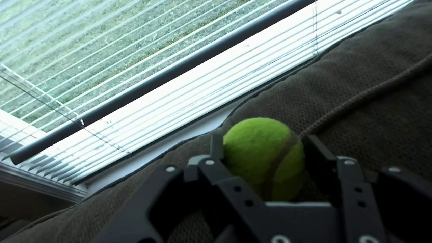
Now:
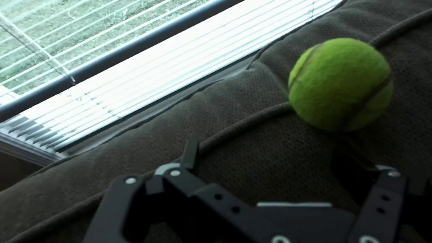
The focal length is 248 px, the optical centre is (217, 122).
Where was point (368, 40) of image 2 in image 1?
[325, 112]
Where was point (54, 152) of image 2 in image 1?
[71, 184]
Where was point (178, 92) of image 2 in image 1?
[184, 128]
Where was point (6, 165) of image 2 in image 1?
[28, 198]
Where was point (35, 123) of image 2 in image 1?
[53, 159]
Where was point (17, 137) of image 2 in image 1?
[36, 173]
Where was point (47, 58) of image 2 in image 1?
[58, 106]
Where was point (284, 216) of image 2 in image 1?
on the gripper
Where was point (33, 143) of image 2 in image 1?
[51, 178]
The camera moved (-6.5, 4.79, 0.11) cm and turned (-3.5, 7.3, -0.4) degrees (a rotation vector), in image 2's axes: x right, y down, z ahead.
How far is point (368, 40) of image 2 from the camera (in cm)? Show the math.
Same point in image 1: (325, 112)
Lens distortion: small
Without the rotation = (325, 112) rotated by (3.5, -7.3, 0.4) degrees = (290, 98)
Parallax in x = 290 − 368 = -78 px
Pixels from centre = 290 − 217 = 73 px
Depth = (focal length × move right − pixels from centre × move ahead) / parallax = (248 × (-6.5) − 73 × 0.11) / (-78) = (-1612 − 8.03) / (-78) = -1620.03 / (-78) = 20.8 cm
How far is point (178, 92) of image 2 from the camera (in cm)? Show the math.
Same point in image 1: (184, 128)
Lens distortion: small
Without the rotation = (184, 128) rotated by (3.5, -7.3, 0.4) degrees = (151, 112)
Parallax in x = 151 − 178 = -27 px
Pixels from centre = 151 − 217 = -66 px
Depth = (focal length × move right − pixels from centre × move ahead) / parallax = (248 × (-6.5) − (-66) × 0.11) / (-27) = (-1612 − (-7.26)) / (-27) = -1604.74 / (-27) = 59.4 cm
